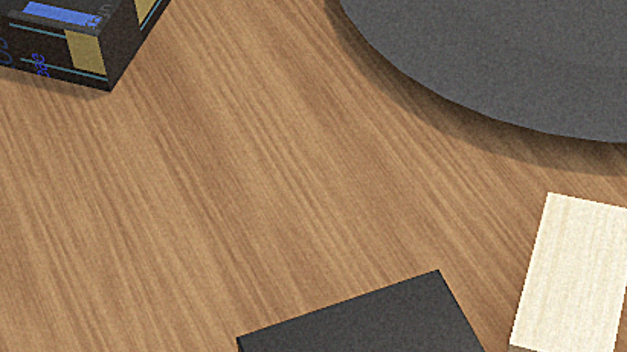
* **the block at column 571, row 314 depth estimate:** 39.5 centimeters.
* **3D distance between the point at column 252, row 339 and the block at column 571, row 314:** 10.0 centimeters.
* **the point at column 16, row 299 depth from viewpoint:** 46.2 centimeters.
* **the point at column 614, row 255 camera range:** 40.9 centimeters.
